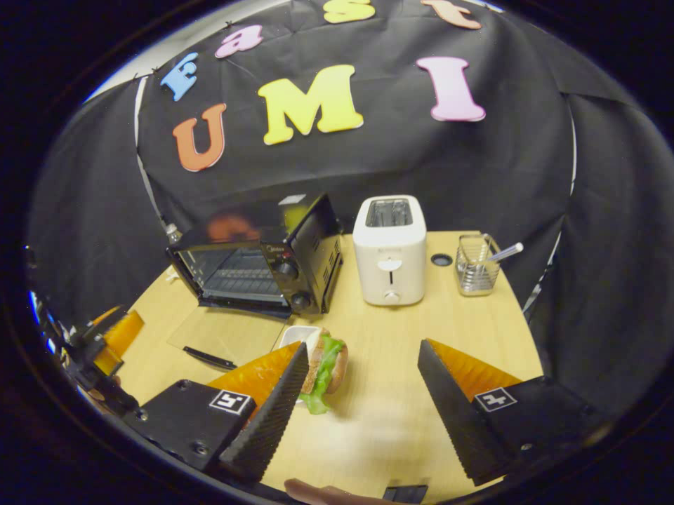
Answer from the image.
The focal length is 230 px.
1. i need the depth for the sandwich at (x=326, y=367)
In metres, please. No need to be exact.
0.23
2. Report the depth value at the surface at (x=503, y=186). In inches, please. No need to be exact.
22
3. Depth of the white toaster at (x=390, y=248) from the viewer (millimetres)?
360
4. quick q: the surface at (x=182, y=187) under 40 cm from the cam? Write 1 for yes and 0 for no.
0
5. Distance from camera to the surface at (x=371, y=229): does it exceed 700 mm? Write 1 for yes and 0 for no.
0
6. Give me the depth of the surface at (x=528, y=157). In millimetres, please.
467
